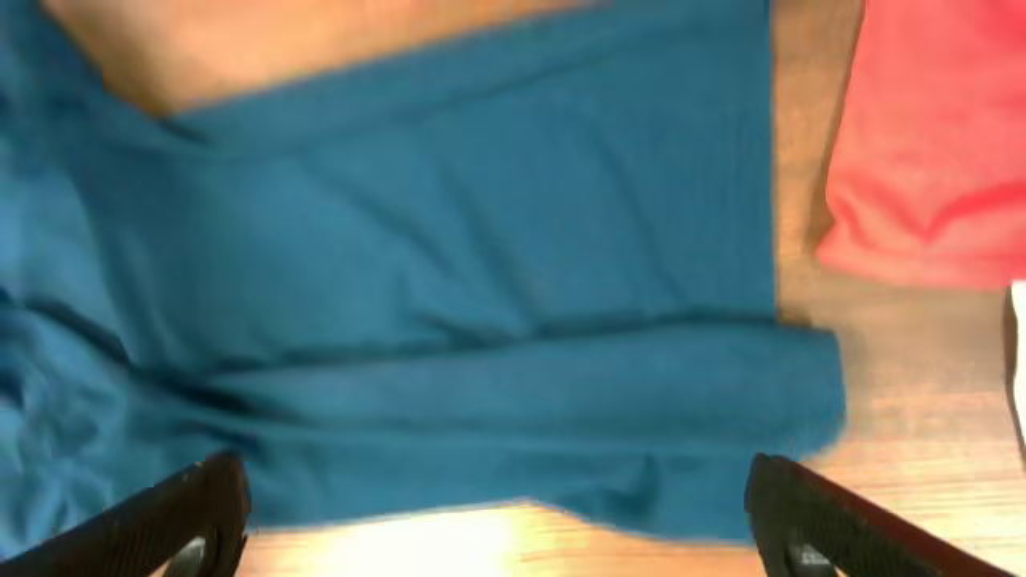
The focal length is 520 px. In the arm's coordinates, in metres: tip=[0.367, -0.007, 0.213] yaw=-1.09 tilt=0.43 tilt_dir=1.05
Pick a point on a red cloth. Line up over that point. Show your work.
Red cloth: at (940, 145)
Going straight down, the gripper lands at: (600, 321)
Error right in the picture ≈ 0.166 m
Error up in the picture ≈ 0.096 m
Picture right, in the arm's axes = (cos(yaw), sin(yaw)) = (cos(-1.09), sin(-1.09)) = (0.462, -0.887)
Picture up, in the arm's axes = (-sin(yaw), cos(yaw)) = (0.887, 0.462)
Move = error right × picture right + error up × picture up = 0.166 × (0.462, -0.887) + 0.096 × (0.887, 0.462) = (0.162, -0.103) m
Goal = tip + move = (0.367, -0.007) + (0.162, -0.103) = (0.529, -0.110) m
Distance to move = √(0.162² + (-0.103)²) = 0.192 m
Lined up to begin with (within 0.02 m)? 0.192 ≥ 0.02, so no
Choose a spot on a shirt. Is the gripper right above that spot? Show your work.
Shirt: at (449, 274)
Going straight down, the gripper lands at: (600, 321)
Error right in the picture ≈ -0.097 m
Error up in the picture ≈ 0.027 m
Picture right, in the arm's axes = (cos(yaw), sin(yaw)) = (cos(-1.09), sin(-1.09)) = (0.462, -0.887)
Picture up, in the arm's axes = (-sin(yaw), cos(yaw)) = (0.887, 0.462)
Move = error right × picture right + error up × picture up = -0.097 × (0.462, -0.887) + 0.027 × (0.887, 0.462) = (-0.021, 0.099) m
Goal = tip + move = (0.367, -0.007) + (-0.021, 0.099) = (0.346, 0.092) m
Distance to move = √((-0.021)² + 0.099²) = 0.101 m
Lined up (within 0.02 m)? 0.101 ≥ 0.02, so no
